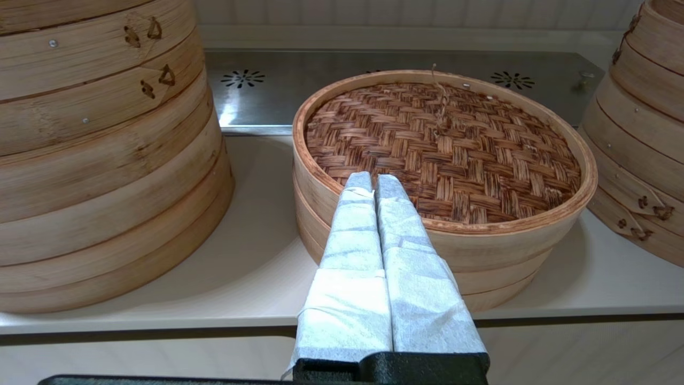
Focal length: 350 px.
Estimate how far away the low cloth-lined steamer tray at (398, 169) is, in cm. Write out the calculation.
Actual span ≈ 23.6 cm
Opposite edges: (294, 135), (570, 226)
Span in the image = sqrt((570 - 294)^2 + (226 - 135)^2) = 291 px
Depth = focal length * actual span / span in the image = 350 * 23.6 / 291 = 28.4 cm
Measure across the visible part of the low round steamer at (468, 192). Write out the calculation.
Actual span ≈ 24.1 cm
Opposite edges: (293, 130), (569, 228)
Span in the image = sqrt((569 - 293)^2 + (228 - 130)^2) = 293 px
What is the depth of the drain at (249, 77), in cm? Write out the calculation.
Actual span ≈ 7.6 cm
Opposite edges: (220, 81), (265, 76)
Span in the image = sqrt((265 - 220)^2 + (81 - 76)^2) = 45 px
Depth = focal length * actual span / span in the image = 350 * 7.6 / 45 = 59.1 cm
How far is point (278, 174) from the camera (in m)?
0.437
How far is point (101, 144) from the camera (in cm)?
23.9
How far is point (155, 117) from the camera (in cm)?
26.5
